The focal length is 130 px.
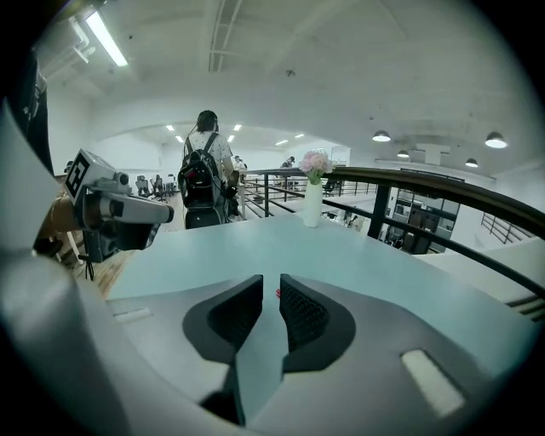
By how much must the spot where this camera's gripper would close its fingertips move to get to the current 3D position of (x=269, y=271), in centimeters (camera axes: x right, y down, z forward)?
(-0.2, 8.5, 18.3)

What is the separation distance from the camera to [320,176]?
1.502 feet

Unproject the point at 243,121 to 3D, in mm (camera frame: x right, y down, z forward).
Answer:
(-832, -2523, 3074)

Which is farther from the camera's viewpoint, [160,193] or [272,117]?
[160,193]

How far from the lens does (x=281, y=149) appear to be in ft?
18.906

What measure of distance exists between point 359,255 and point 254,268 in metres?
0.306

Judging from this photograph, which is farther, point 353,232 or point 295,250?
point 353,232

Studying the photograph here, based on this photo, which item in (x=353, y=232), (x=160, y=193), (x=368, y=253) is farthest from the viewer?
(x=160, y=193)

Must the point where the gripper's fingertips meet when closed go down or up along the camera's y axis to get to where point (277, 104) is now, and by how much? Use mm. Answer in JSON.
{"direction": "up", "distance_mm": 2826}

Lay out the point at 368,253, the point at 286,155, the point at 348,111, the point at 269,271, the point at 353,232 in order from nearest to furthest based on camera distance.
1. the point at 269,271
2. the point at 368,253
3. the point at 353,232
4. the point at 348,111
5. the point at 286,155

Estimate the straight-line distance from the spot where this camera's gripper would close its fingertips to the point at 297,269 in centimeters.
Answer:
21.6

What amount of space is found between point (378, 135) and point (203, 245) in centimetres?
453.6

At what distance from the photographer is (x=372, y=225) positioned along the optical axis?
57.8cm

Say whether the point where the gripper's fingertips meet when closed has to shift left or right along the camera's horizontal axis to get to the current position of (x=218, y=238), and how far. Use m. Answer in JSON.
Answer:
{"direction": "left", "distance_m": 0.188}

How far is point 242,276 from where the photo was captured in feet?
0.885

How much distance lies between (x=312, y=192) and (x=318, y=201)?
0.139 feet

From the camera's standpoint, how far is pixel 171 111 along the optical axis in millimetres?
2195

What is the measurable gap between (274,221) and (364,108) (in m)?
4.543

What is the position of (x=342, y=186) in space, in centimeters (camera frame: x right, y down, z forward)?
(290.5, -112.2, 496.7)

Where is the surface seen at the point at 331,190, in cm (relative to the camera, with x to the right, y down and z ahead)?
(232.3, -89.8, 484.3)

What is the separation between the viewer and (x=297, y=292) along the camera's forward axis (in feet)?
0.269

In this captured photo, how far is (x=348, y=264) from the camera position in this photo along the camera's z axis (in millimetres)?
300

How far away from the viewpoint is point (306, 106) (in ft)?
9.220

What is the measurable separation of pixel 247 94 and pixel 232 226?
11.439 feet

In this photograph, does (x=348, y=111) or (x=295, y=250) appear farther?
(x=348, y=111)

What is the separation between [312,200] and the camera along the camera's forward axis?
50.5 centimetres

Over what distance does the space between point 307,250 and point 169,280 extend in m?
0.373
